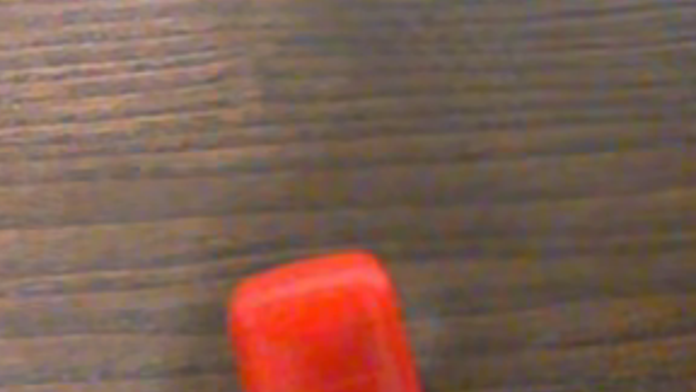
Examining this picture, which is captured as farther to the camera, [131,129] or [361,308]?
[131,129]

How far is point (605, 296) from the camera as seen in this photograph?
0.130 meters

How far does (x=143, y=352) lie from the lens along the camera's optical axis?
12.8 centimetres

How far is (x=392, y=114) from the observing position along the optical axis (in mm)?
137

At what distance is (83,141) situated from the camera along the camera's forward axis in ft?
0.448

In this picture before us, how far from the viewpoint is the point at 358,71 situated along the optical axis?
0.456 ft

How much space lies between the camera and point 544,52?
14.0cm

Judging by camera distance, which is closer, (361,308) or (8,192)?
(361,308)

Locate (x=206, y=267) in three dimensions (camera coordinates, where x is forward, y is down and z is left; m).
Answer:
(0.131, 0.012, 0.023)

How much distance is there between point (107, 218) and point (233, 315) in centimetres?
5.0

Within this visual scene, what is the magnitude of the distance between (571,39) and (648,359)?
5.7 cm

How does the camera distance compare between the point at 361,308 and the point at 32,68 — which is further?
the point at 32,68

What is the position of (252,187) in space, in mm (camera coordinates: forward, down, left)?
(134, -1, 16)

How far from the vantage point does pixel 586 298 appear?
130 millimetres

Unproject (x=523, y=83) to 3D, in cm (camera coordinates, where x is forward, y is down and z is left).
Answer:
(13.8, -1.9, -3.1)

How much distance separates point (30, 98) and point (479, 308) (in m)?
0.085

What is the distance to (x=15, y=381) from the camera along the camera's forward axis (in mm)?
127

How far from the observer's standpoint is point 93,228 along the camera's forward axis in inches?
5.24

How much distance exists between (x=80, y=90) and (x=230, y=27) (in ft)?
0.091

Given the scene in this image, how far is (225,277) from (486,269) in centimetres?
4.4
